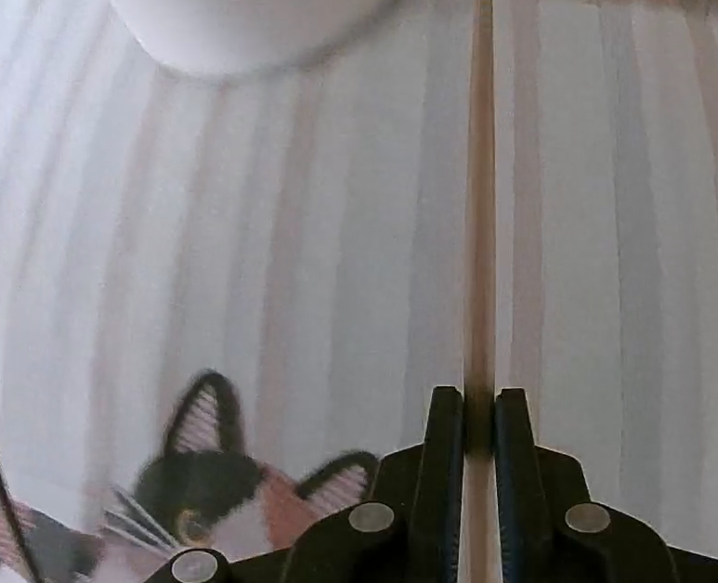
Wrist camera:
Query: Is the spot at <477, 427> at a shallower depth than the spot at <339, 263>?
1) Yes
2) No
Result: 1
Query: How much distance separates the camera from the spot at <417, 94>?
1) 10.8 centimeters
2) 5.5 centimeters
3) 21.3 centimeters
Result: 3
Query: For this image, determine the depth of the spot at <266, 361>.
1) 6.2 centimeters
2) 3.5 centimeters
3) 19.9 centimeters
4) 11.2 centimeters
Result: 3
Query: what depth is the spot at <38, 521> at
1) 43.8 centimeters
2) 20.6 centimeters
Result: 2
Query: Any idea how far the spot at <38, 521> is from the spot at <266, 361>?
1) 13.4 centimeters
2) 6.3 centimeters
Result: 1
